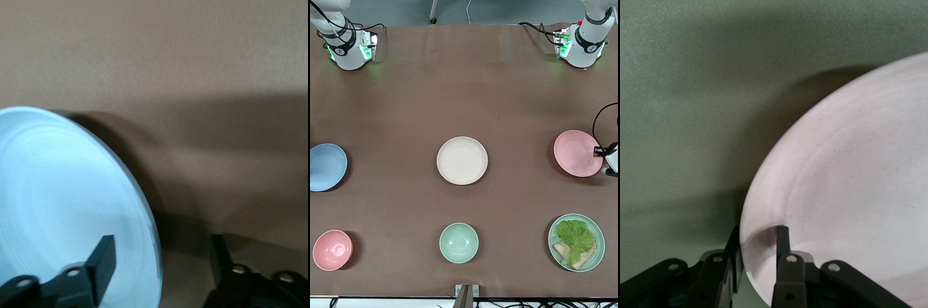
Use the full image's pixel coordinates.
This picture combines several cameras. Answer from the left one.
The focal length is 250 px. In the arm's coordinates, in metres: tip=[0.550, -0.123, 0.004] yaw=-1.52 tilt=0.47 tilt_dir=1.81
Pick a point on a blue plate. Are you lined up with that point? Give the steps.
Blue plate: at (49, 199)
Going straight down, the gripper lands at: (162, 245)
Gap right in the picture ≈ -0.114 m
Gap up in the picture ≈ 0.012 m
Picture right, in the arm's axes = (cos(yaw), sin(yaw)) = (cos(-1.52), sin(-1.52)) = (0.051, -0.999)
Picture up, in the arm's axes = (-sin(yaw), cos(yaw)) = (0.999, 0.051)
Move = gap right × picture right + gap up × picture up = -0.114 × (0.051, -0.999) + 0.012 × (0.999, 0.051) = (0.006, 0.114) m
New position = tip + move = (0.550, -0.123) + (0.006, 0.114) = (0.556, -0.009) m
Length of the move = √(0.006² + 0.114²) = 0.114 m
Lined up (within 0.02 m)? 0.114 ≥ 0.02, so no
